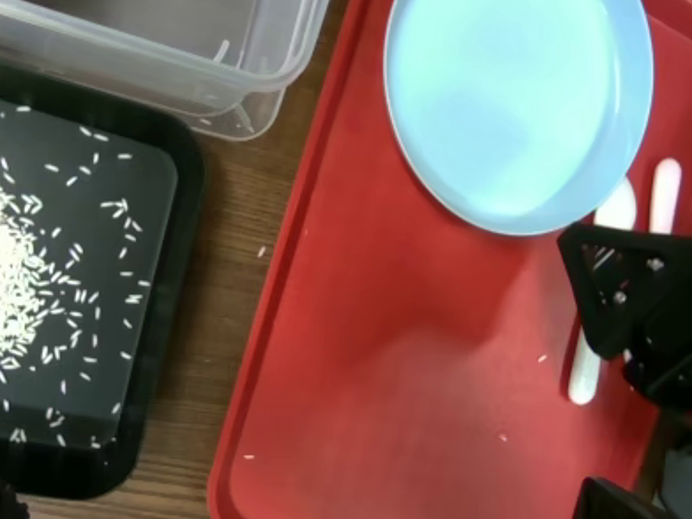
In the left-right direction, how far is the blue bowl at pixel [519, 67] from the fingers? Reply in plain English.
That's 13.4 cm to the right.
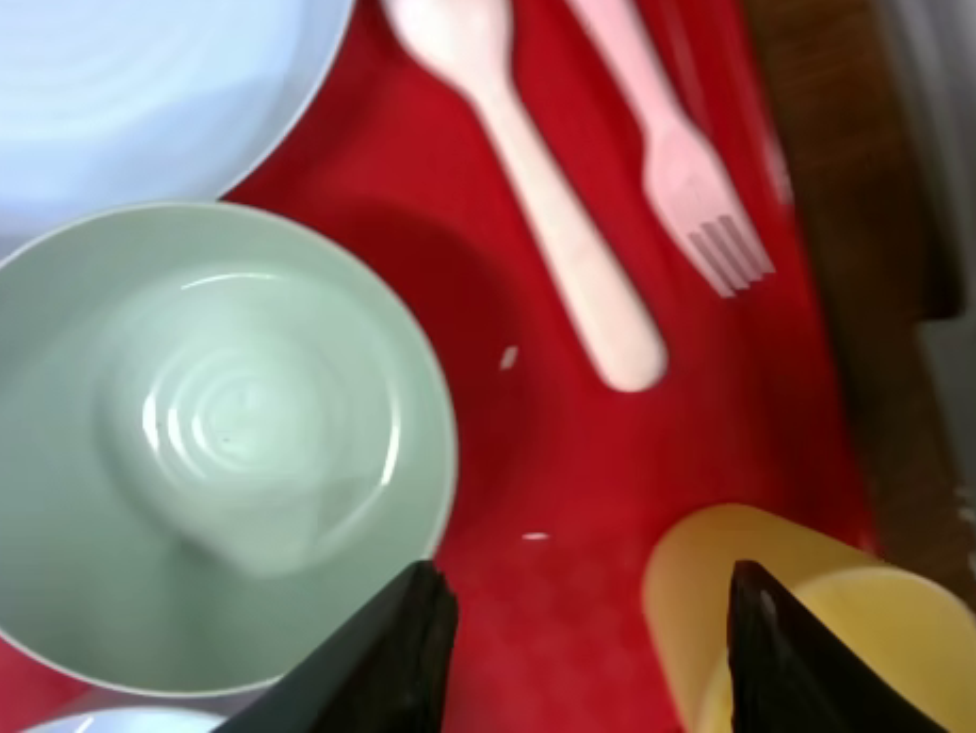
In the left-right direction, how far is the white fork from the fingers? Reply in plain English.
That's 3.0 cm to the right.
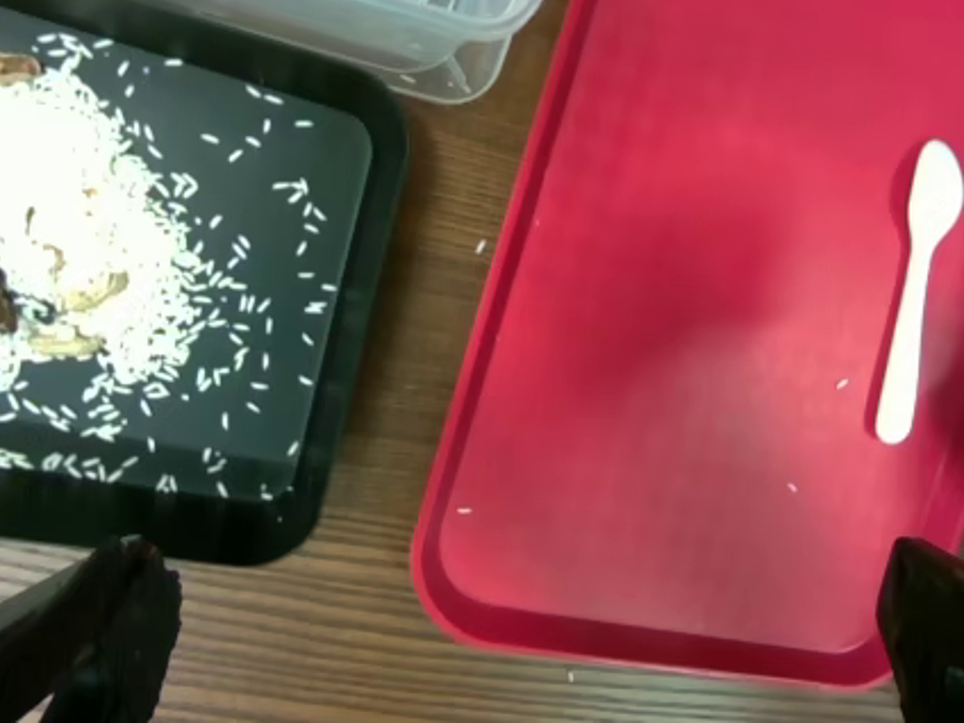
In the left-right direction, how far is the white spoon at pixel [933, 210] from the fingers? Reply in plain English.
That's 20.7 cm to the right.
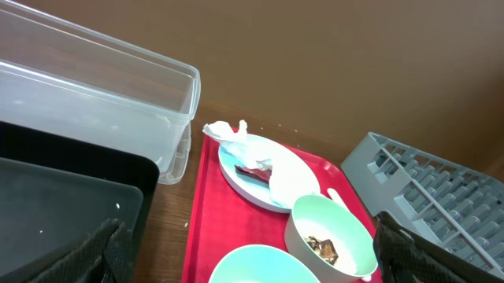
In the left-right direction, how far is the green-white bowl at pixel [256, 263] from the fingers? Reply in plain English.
That's 0.4 cm to the right.
